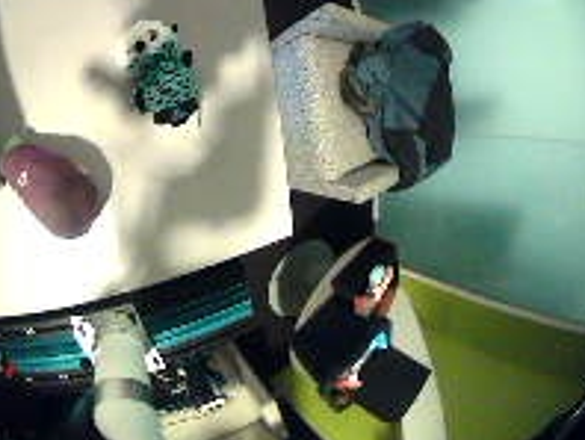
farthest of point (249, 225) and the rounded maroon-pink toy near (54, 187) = point (249, 225)
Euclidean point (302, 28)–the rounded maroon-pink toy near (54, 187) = 984 millimetres
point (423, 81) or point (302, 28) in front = point (302, 28)
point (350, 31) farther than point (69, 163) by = 587 millimetres
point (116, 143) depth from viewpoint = 227 millimetres
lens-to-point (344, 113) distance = 925 millimetres
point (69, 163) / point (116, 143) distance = 80 millimetres
